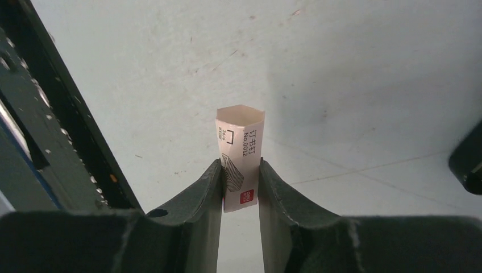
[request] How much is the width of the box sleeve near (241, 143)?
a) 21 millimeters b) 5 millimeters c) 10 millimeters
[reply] a
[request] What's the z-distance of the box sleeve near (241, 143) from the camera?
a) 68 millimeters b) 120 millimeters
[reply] b
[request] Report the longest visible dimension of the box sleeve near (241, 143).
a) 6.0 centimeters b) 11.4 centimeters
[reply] a
